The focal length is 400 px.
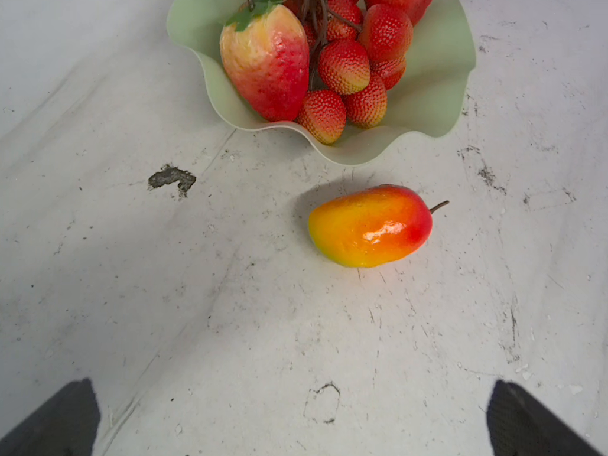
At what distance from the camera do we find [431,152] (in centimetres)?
33.2

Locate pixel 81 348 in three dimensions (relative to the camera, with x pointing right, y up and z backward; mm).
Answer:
(-128, -64, -236)

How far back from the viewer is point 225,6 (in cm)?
29.8

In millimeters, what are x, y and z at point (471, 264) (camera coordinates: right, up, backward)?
(124, -24, -303)

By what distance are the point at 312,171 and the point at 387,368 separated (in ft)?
0.453

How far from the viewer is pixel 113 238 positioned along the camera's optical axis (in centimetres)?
26.0

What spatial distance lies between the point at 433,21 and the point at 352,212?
17.9 cm

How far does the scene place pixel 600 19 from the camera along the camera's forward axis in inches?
17.42

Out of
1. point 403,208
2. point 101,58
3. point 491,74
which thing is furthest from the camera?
point 491,74

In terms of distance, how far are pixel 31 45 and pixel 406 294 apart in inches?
13.15

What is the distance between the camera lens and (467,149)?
0.339 m

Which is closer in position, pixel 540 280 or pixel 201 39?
pixel 201 39

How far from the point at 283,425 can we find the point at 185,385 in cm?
6.1

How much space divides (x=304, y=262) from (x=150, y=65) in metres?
0.193

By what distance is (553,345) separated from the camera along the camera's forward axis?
29.3 cm

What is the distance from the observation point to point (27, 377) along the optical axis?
0.227 meters

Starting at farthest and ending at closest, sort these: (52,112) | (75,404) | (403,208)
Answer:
(52,112) > (403,208) > (75,404)

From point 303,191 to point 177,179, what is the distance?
3.59 inches

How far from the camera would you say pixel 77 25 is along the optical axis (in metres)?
0.308

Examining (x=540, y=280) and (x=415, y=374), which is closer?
(x=415, y=374)

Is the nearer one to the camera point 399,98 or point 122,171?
point 122,171

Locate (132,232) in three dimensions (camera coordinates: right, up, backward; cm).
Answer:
(-11.3, -0.2, -26.4)

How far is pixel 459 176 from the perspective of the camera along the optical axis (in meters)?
0.329
